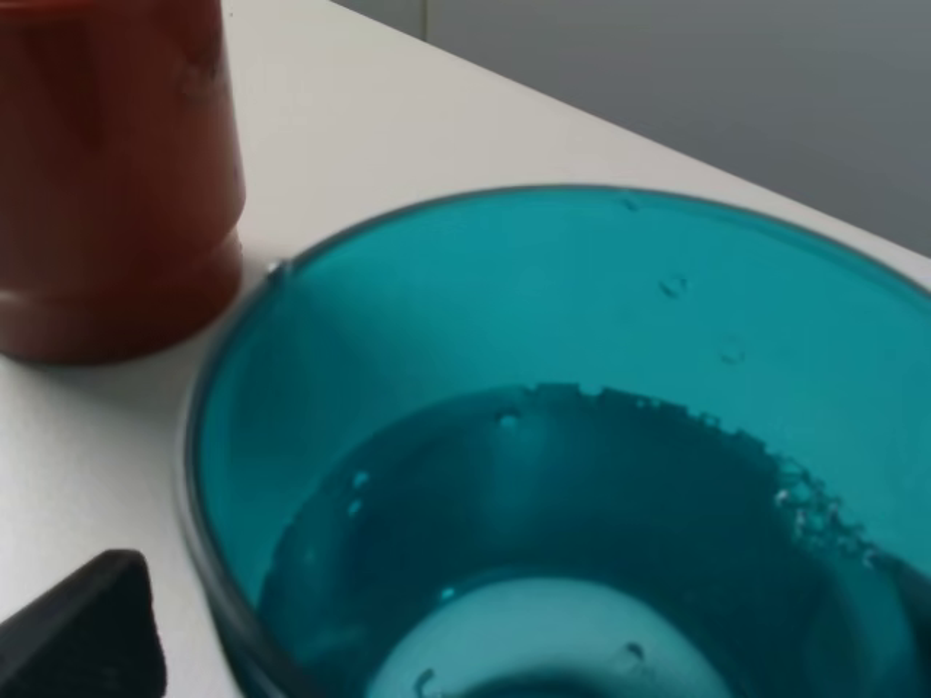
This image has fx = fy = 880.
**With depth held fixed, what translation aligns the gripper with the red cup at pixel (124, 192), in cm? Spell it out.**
Left by eight centimetres; up by three centimetres

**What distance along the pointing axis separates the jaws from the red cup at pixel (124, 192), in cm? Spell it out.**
Ten centimetres

